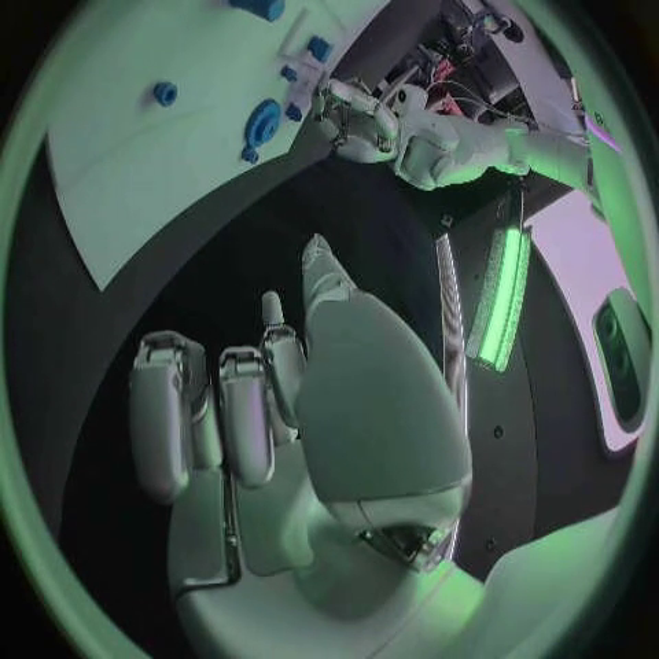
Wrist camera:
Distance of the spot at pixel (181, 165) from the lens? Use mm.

130

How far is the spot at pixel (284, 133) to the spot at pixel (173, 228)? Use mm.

240

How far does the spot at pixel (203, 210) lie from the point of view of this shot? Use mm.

244

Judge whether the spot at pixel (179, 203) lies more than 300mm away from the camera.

No

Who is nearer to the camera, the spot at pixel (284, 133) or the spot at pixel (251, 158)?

spot at pixel (251, 158)

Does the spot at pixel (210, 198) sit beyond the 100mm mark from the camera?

Yes

